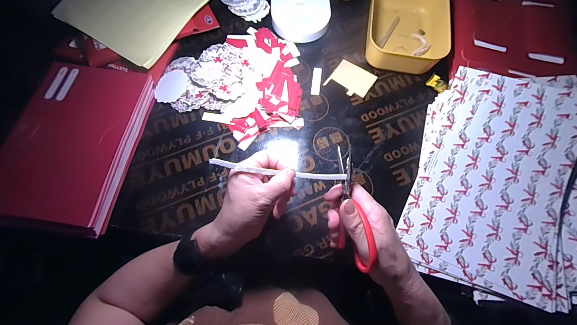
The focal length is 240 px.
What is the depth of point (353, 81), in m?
0.463
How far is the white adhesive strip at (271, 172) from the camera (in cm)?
28.9
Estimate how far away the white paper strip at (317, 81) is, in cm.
46.4
